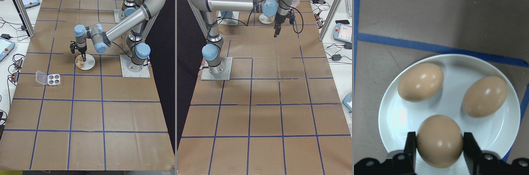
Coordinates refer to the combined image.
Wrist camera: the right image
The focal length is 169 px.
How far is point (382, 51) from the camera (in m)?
0.214
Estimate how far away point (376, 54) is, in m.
0.215
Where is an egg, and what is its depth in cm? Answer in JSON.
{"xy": [439, 140], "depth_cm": 13.5}
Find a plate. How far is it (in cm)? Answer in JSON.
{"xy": [393, 120], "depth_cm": 23.1}
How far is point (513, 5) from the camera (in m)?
0.198
